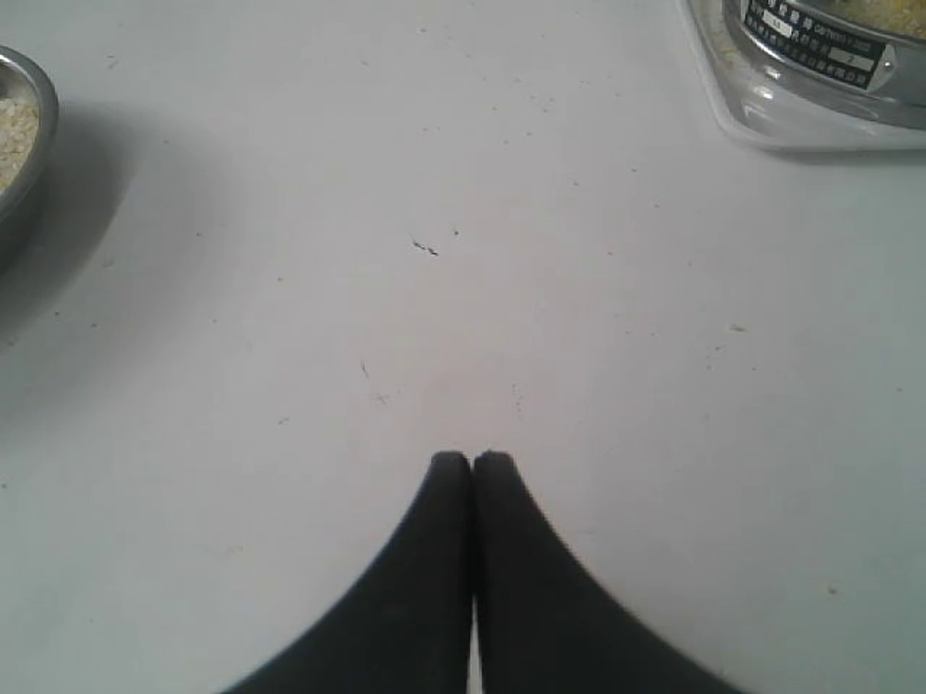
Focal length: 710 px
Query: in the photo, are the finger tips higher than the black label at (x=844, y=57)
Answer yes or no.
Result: no
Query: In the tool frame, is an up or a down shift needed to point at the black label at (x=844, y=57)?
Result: up
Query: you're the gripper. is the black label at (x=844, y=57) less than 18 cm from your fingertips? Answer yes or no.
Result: no
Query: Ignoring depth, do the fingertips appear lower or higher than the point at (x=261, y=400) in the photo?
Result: lower
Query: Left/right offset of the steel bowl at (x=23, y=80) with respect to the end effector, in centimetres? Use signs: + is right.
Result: -21.8
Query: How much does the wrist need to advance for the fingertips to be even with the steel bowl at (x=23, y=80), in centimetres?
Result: 27.3
